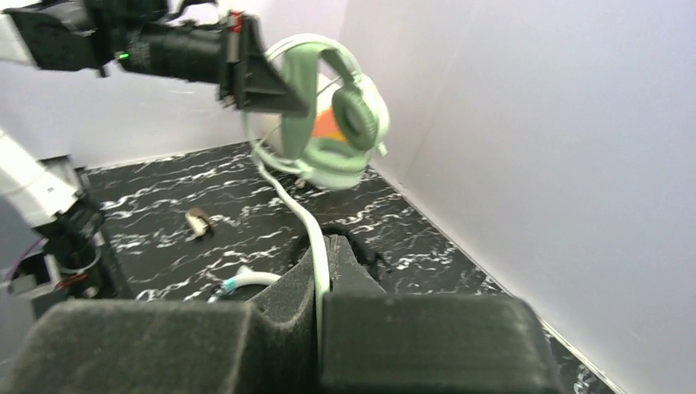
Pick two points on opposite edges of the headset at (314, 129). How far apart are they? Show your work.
Actual size ≈ 18.0 cm
Edges: (297, 175), (346, 49)
Apparent size = √((346 - 297)² + (175 - 49)²) = 135 px
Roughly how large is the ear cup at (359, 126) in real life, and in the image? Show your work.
Actual size ≈ 9.2 cm
Edges: (338, 90), (372, 147)
Apparent size = √((372 - 338)² + (147 - 90)²) = 66 px
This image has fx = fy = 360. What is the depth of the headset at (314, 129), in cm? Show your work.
Depth = focal length · actual size / apparent size = 360 · 18.0 / 135 = 48.0 cm
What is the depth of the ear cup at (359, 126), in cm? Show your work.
Depth = focal length · actual size / apparent size = 360 · 9.2 / 66 = 50.2 cm
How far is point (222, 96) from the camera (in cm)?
38.0
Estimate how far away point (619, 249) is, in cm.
69.3
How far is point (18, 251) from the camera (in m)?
0.640
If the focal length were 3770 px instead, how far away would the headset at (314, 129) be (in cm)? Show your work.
Depth = focal length · actual size / apparent size = 3770 · 18.0 / 135 = 502.7 cm
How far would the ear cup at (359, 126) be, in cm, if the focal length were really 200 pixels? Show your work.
Depth = focal length · actual size / apparent size = 200 · 9.2 / 66 = 27.9 cm
